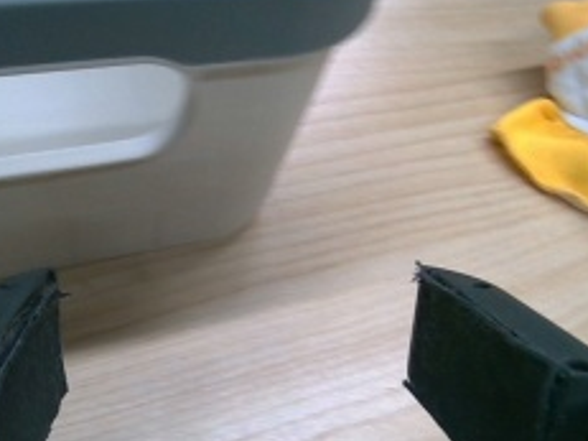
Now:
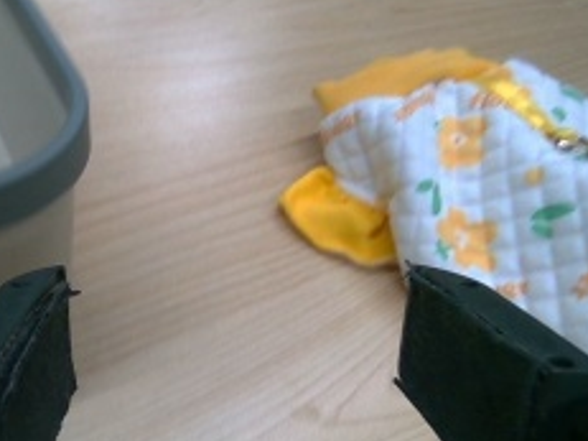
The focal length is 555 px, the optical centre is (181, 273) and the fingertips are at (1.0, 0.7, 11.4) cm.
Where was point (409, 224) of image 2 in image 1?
out of view
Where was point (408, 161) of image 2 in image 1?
out of view
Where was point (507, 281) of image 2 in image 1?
out of view
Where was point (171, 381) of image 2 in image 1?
[378, 301]
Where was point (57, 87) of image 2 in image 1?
out of view
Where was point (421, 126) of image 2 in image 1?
out of view
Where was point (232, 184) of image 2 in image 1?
[435, 108]
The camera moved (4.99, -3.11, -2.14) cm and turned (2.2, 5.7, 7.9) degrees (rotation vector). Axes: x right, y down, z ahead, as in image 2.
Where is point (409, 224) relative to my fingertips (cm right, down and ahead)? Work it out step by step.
In image 1: out of view, so can't triangulate
Depth: about 22.5 cm
Right of the camera = (x - centre x) * depth / focal length = (409 - 181) * 22.5 / 555 = 9.2 cm
Down from the camera = (y - centre y) * depth / focal length = (224 - 273) * 22.5 / 555 = -2.0 cm
Offset = (right, down, depth) - fingertips = (9.2, -2.0, 22.5) - (1.0, 0.7, 11.4) = (8.2, -2.7, 11.1) cm
Is that point where the fingertips would close? no
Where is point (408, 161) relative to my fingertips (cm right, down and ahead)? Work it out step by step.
In image 1: out of view, so can't triangulate
Depth: about 23.1 cm
Right of the camera = (x - centre x) * depth / focal length = (408 - 181) * 23.1 / 555 = 9.4 cm
Down from the camera = (y - centre y) * depth / focal length = (161 - 273) * 23.1 / 555 = -4.7 cm
Offset = (right, down, depth) - fingertips = (9.4, -4.7, 23.1) - (1.0, 0.7, 11.4) = (8.4, -5.4, 11.7) cm
Is that point where the fingertips would close? no
